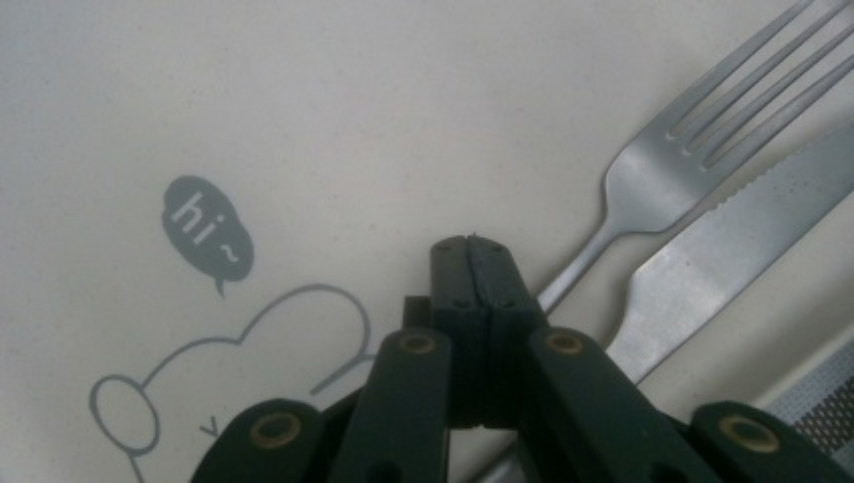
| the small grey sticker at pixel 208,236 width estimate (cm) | 1.9 |
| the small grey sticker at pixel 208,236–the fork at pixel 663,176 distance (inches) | 4.8 |
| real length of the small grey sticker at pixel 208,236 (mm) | 32 |
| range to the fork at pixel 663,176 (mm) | 117 |
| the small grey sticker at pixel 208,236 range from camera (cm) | 11.6 |
